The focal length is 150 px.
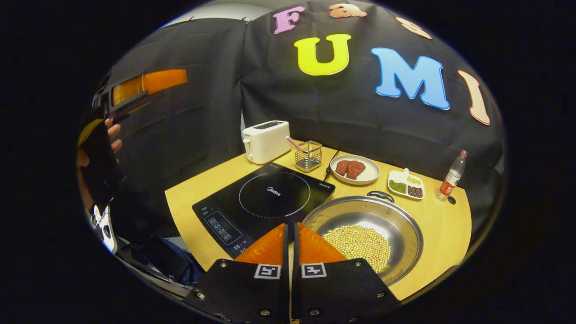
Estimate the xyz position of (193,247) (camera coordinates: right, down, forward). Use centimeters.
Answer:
(-23.8, 23.3, 24.5)

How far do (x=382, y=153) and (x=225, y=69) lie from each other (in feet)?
4.11

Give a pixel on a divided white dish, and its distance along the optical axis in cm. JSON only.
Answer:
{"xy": [406, 185], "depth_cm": 40.3}

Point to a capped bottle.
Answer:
(451, 176)

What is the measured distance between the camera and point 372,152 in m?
0.62

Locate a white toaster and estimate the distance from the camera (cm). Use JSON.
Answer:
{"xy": [265, 141], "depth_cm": 58.5}

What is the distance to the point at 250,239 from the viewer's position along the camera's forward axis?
0.24 meters

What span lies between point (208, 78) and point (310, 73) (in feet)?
2.55

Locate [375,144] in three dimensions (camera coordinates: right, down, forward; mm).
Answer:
(408, -110, 589)

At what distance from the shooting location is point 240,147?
1.14 meters

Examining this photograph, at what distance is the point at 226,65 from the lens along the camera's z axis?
31.36 inches

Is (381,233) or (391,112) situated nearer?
(381,233)

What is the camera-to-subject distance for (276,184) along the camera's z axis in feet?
1.34

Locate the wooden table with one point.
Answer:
(443,218)

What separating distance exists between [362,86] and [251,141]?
1.849 ft

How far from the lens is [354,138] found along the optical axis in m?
0.65

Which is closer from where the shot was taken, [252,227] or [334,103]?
[252,227]

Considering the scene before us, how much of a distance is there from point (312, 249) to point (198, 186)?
0.54 m

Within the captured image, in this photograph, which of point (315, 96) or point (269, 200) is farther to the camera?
point (315, 96)

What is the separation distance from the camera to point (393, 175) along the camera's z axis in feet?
1.53

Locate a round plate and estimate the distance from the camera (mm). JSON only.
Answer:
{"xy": [366, 176], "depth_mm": 497}

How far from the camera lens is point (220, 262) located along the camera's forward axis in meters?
0.06

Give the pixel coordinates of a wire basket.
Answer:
(308,155)
